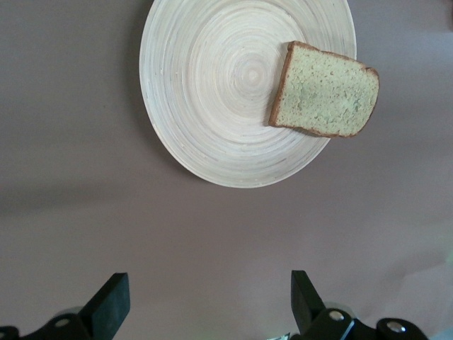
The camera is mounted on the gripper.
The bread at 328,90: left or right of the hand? Easy: right.
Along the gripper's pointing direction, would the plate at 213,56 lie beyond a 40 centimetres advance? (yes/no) no
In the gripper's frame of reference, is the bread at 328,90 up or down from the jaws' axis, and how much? Move the gripper 15.8 centimetres up.
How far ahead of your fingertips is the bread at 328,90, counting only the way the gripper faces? About 23.4 centimetres.
